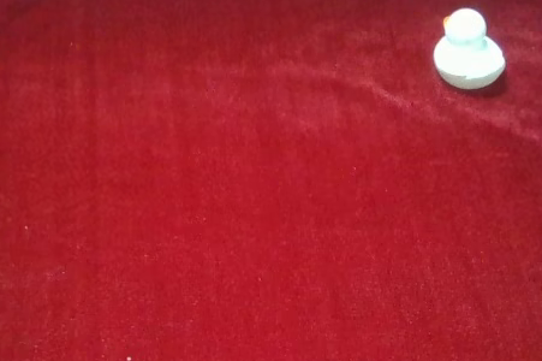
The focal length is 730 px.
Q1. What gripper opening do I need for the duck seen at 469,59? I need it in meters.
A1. The duck seen at 469,59: about 0.04 meters.

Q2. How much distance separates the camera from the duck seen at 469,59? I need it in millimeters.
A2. 520 millimeters, roughly.

